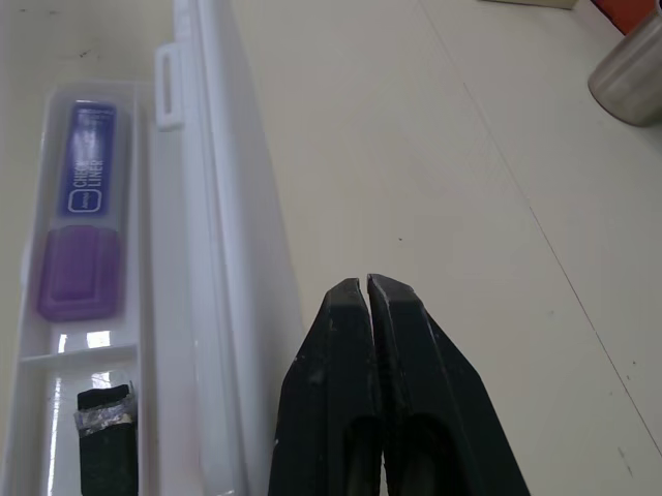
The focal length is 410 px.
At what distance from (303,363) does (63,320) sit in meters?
0.130

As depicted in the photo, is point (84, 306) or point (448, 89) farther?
point (448, 89)

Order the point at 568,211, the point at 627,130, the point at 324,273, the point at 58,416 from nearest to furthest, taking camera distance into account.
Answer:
1. the point at 58,416
2. the point at 324,273
3. the point at 568,211
4. the point at 627,130

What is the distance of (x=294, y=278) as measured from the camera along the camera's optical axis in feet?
0.623

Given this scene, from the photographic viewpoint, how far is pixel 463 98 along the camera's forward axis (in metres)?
0.299

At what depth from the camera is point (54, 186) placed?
7.19 inches

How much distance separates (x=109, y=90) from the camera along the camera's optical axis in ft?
0.707

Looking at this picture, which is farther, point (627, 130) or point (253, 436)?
point (627, 130)

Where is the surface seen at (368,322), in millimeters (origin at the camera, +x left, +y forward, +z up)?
(-8, 75, -14)

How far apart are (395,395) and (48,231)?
0.167m

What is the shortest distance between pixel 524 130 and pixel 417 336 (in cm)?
28.8

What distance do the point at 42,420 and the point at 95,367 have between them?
2.3 centimetres

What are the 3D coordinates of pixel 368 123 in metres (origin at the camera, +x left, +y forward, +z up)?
(-0.028, 0.255, 0.078)

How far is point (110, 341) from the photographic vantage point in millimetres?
156

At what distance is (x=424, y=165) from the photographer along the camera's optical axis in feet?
0.826

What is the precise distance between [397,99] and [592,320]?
7.20 inches

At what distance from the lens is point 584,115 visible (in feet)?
1.109

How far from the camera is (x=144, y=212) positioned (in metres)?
0.185

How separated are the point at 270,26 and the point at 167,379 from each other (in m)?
0.237

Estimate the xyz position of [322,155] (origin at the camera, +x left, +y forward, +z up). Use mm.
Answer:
(1, 231, 53)

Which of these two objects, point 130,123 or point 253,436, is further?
point 130,123

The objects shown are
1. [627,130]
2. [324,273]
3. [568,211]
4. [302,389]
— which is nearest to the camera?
[302,389]

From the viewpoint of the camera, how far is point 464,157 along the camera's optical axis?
0.268 meters
